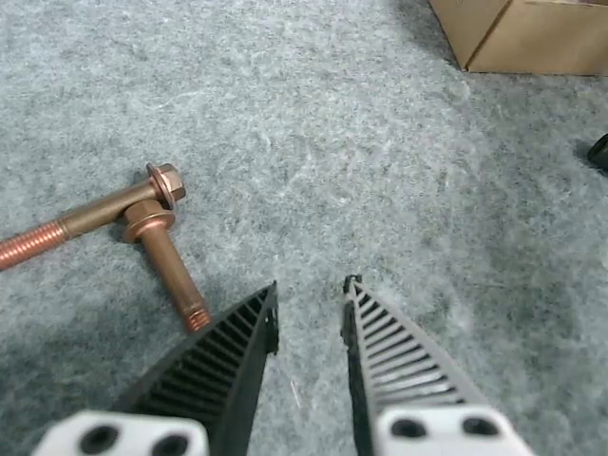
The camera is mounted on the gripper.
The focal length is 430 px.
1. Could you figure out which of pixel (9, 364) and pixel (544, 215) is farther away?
pixel (544, 215)
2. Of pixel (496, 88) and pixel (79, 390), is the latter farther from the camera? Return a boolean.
false
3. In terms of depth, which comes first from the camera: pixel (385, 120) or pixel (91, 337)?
pixel (91, 337)
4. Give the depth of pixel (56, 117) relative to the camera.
about 19.0 centimeters
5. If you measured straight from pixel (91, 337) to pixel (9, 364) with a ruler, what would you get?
about 2.6 centimeters
